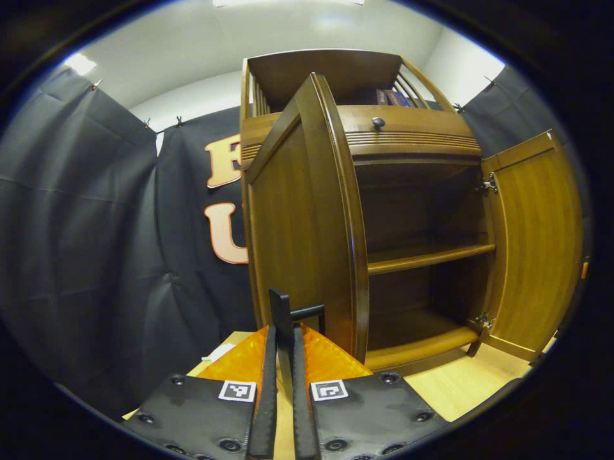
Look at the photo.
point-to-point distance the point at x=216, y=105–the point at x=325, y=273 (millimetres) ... 1352
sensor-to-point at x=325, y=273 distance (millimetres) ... 165
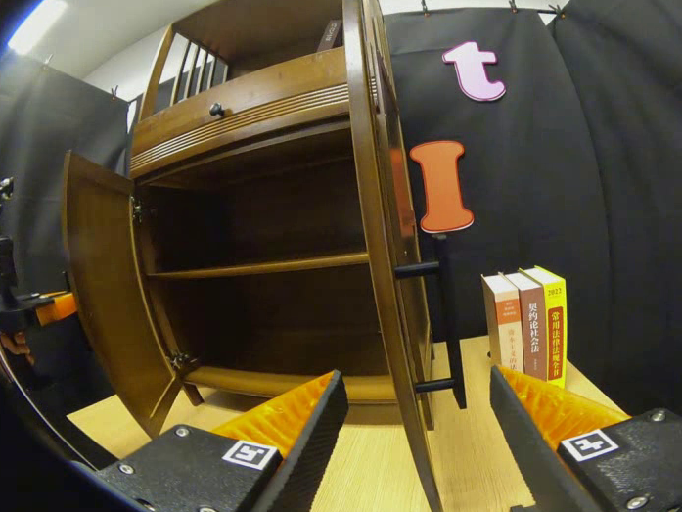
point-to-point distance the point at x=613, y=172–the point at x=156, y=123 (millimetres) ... 1335
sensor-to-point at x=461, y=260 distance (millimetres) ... 959
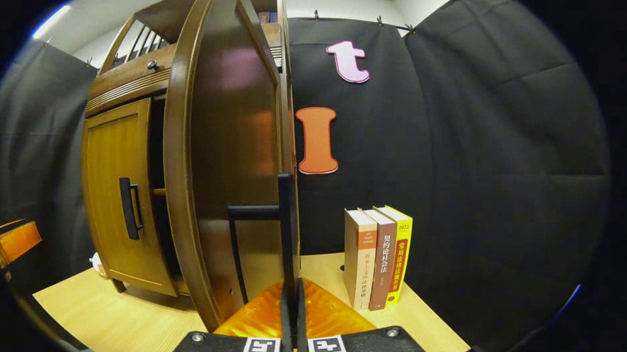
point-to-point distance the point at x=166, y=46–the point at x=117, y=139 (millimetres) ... 293
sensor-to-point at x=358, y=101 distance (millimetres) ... 942
